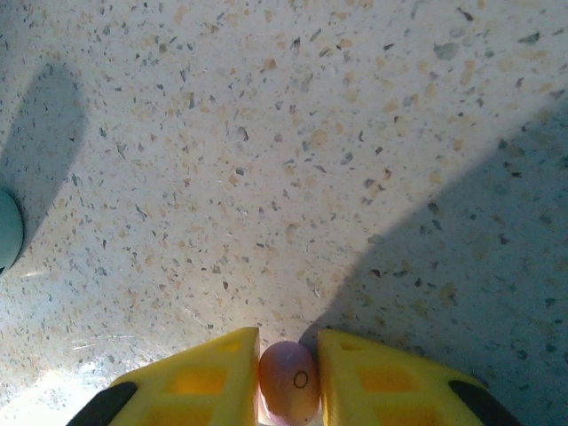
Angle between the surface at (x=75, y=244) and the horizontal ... 0°
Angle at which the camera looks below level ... 60°
